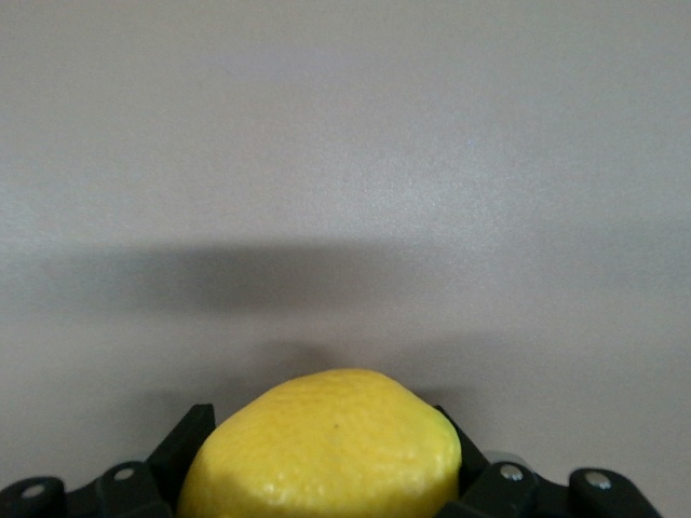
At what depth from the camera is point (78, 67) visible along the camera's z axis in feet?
0.57

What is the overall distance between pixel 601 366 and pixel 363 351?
10.3 centimetres

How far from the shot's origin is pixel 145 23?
0.17m

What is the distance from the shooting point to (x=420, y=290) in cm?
17.8

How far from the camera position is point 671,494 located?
0.18 metres

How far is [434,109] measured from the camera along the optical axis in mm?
174

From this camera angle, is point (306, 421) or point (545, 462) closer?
point (306, 421)

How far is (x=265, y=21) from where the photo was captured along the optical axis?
0.17 meters

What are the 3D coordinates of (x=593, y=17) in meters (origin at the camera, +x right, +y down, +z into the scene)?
(0.102, -0.101, 0.172)

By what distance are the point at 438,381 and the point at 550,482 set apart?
3.05 inches

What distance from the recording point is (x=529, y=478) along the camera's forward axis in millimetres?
105

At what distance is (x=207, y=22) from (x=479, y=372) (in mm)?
188

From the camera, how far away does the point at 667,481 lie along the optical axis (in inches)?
7.13

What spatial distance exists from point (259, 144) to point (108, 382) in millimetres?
123

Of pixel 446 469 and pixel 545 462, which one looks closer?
pixel 446 469

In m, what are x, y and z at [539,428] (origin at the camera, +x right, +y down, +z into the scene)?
(0.083, 0.073, 0.180)

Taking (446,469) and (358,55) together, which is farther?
(358,55)
